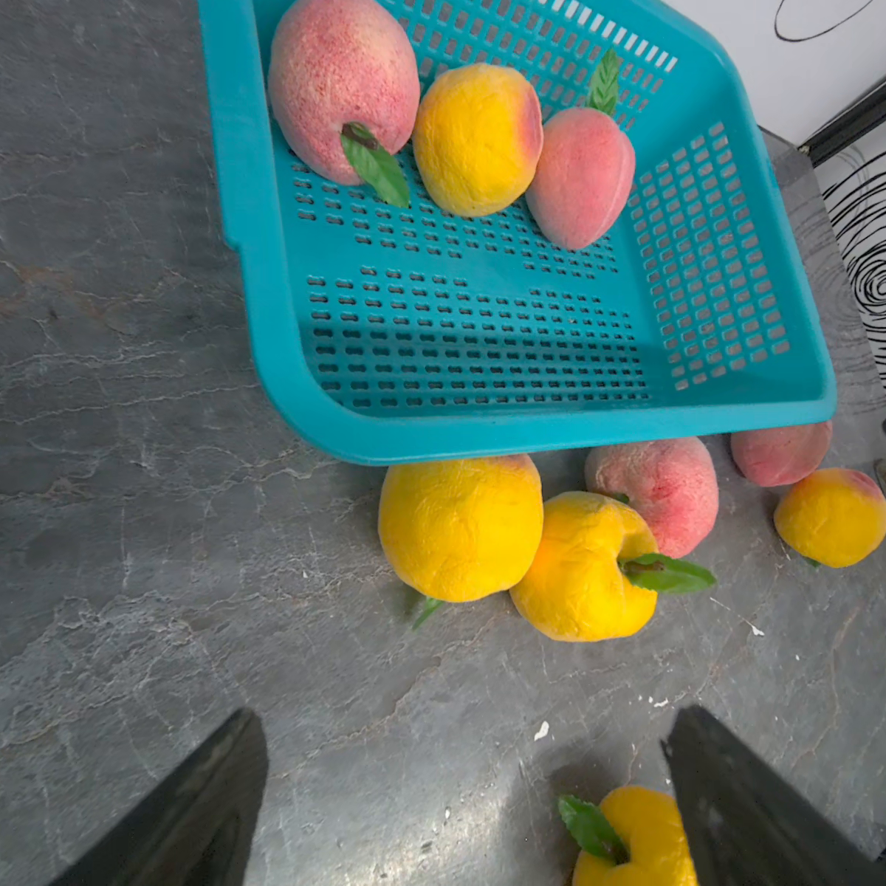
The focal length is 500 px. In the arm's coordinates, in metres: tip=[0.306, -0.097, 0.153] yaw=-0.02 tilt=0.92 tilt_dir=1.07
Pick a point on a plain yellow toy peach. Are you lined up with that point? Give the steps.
Plain yellow toy peach: pixel (478, 136)
Going straight down, the gripper lands at: (290, 668)
Gap right in the picture ≈ 0.054 m
Gap up in the picture ≈ 0.244 m
Picture right, in the arm's axes = (cos(yaw), sin(yaw)) = (cos(-0.02), sin(-0.02)) = (1.000, -0.020)
Picture up, in the arm's axes = (-sin(yaw), cos(yaw)) = (0.020, 1.000)
Move = gap right × picture right + gap up × picture up = 0.054 × (1.000, -0.020) + 0.244 × (0.020, 1.000) = (0.059, 0.243) m
Goal = tip + move = (0.306, -0.097) + (0.059, 0.243) = (0.365, 0.146) m
Length of the move = √(0.059² + 0.243²) = 0.250 m
Lined up (within 0.02 m)? 0.250 ≥ 0.02, so no
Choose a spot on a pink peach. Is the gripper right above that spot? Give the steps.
Pink peach: pixel (340, 50)
Going straight down, the gripper lands at: (290, 668)
Gap right in the picture ≈ -0.021 m (measured in the arm's xy plane; from this camera angle, the point appears right of the landing spot)
Gap up in the picture ≈ 0.241 m
Picture right, in the arm's axes = (cos(yaw), sin(yaw)) = (cos(-0.02), sin(-0.02)) = (1.000, -0.020)
Picture up, in the arm's axes = (-sin(yaw), cos(yaw)) = (0.020, 1.000)
Move = gap right × picture right + gap up × picture up = -0.021 × (1.000, -0.020) + 0.241 × (0.020, 1.000) = (-0.016, 0.241) m
Goal = tip + move = (0.306, -0.097) + (-0.016, 0.241) = (0.290, 0.144) m
Length of the move = √((-0.016)² + 0.241²) = 0.242 m
Lined up (within 0.02 m)? 0.242 ≥ 0.02, so no
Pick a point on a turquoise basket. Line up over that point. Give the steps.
Turquoise basket: pixel (444, 340)
Going straight down, the gripper lands at: (290, 668)
Gap right in the picture ≈ 0.071 m
Gap up in the picture ≈ 0.168 m
Picture right, in the arm's axes = (cos(yaw), sin(yaw)) = (cos(-0.02), sin(-0.02)) = (1.000, -0.020)
Picture up, in the arm's axes = (-sin(yaw), cos(yaw)) = (0.020, 1.000)
Move = gap right × picture right + gap up × picture up = 0.071 × (1.000, -0.020) + 0.168 × (0.020, 1.000) = (0.074, 0.167) m
Goal = tip + move = (0.306, -0.097) + (0.074, 0.167) = (0.380, 0.070) m
Length of the move = √(0.074² + 0.167²) = 0.183 m
Already lined up (within 0.02 m)? 0.183 ≥ 0.02, so no
